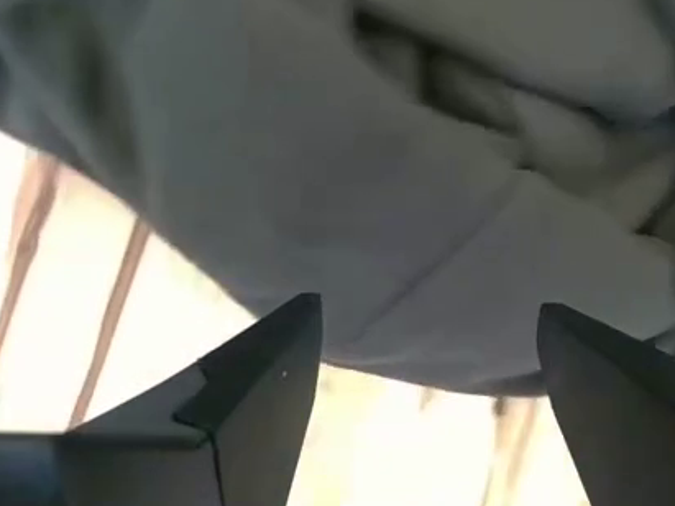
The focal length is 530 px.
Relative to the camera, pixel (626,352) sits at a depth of 3.0 inches.
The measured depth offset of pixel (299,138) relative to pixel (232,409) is 2.2 inches.
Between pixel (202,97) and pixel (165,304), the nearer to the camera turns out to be pixel (202,97).
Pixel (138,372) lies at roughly 7.4 inches from the camera.
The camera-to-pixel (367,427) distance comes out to 7.7 inches.
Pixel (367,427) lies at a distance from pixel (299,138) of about 4.7 inches.
